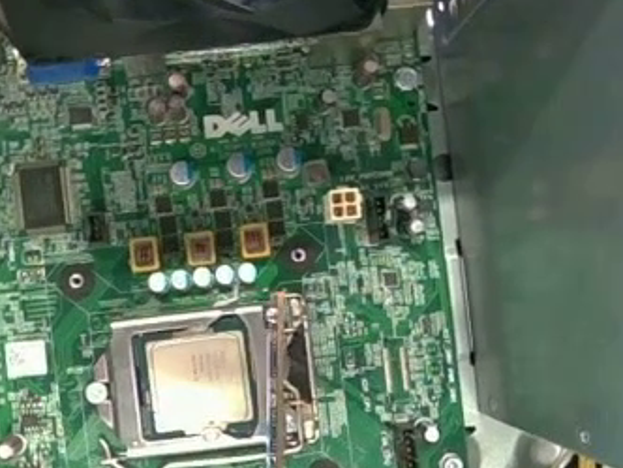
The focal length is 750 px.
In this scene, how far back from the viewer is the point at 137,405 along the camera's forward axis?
237 millimetres

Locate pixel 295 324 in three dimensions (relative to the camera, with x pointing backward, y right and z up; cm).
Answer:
(-24.7, -0.6, -3.0)

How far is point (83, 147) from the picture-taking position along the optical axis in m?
0.248

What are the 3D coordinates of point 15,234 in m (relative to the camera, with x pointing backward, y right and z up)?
(-0.242, -0.099, 0.000)

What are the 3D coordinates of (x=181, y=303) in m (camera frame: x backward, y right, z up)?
(-0.246, -0.044, -0.023)

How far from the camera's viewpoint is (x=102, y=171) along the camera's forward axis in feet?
0.816

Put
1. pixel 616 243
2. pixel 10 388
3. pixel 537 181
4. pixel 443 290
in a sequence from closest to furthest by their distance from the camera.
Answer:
pixel 616 243
pixel 537 181
pixel 10 388
pixel 443 290

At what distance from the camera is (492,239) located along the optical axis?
0.801 feet

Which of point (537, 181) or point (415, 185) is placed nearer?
point (537, 181)

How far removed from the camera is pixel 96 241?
0.240 m

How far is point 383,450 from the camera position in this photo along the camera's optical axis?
0.252 metres

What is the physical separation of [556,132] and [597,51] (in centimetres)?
2.7

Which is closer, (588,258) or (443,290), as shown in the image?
(588,258)

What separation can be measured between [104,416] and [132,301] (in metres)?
0.039

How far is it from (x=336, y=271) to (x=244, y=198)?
0.040m

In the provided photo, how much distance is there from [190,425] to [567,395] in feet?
0.377

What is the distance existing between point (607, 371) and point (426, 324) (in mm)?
84

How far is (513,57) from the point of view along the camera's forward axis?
0.217 meters

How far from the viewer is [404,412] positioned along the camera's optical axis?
25.5cm

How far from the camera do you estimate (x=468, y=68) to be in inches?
9.85

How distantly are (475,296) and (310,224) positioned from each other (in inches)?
2.46

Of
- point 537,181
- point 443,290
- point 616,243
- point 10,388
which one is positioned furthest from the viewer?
point 443,290

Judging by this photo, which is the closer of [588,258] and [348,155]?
[588,258]
